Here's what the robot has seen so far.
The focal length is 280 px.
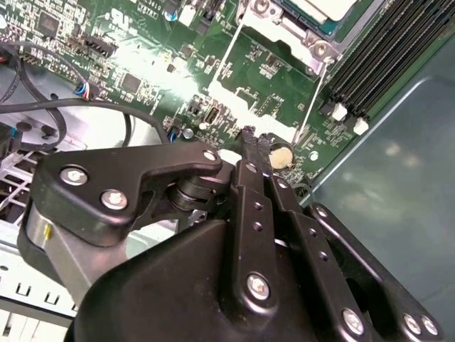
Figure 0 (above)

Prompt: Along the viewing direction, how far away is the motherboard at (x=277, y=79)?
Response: about 194 mm

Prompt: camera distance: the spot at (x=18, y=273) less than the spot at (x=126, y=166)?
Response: no

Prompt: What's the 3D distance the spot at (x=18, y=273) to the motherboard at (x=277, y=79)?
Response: about 213 mm

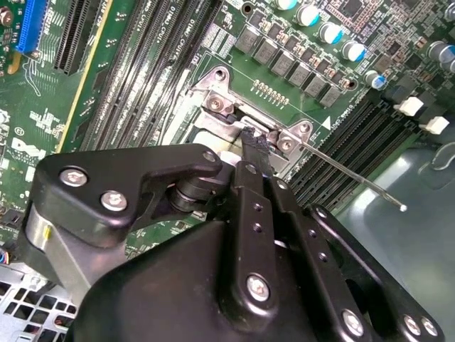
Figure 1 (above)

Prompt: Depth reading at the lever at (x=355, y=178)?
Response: about 178 mm

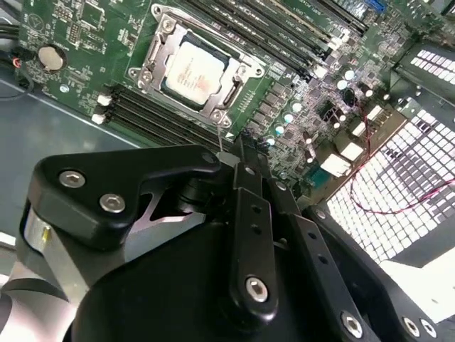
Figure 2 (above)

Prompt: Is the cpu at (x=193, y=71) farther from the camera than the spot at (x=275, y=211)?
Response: yes

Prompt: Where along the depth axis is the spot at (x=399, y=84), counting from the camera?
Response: about 254 mm

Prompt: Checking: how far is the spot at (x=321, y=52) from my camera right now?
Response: about 246 mm

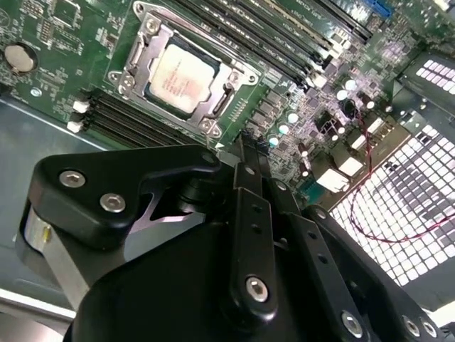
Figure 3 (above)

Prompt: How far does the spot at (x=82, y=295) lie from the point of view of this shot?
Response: about 64 mm

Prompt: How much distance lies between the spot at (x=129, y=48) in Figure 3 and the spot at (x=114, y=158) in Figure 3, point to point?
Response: about 155 mm

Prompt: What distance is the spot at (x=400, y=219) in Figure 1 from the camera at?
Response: about 158 mm

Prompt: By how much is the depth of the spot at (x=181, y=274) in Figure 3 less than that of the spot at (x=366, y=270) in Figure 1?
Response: 30 mm

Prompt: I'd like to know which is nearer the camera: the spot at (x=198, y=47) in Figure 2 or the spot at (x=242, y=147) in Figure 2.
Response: the spot at (x=242, y=147) in Figure 2

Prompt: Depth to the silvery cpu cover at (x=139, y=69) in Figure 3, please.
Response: about 213 mm

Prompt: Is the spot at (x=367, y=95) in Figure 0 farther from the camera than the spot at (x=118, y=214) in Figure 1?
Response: yes

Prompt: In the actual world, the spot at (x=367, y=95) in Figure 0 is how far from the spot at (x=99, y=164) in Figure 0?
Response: about 188 mm

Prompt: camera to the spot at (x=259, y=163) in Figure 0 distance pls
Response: about 137 mm

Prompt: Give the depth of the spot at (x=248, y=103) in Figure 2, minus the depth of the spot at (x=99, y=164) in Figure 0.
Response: 198 mm

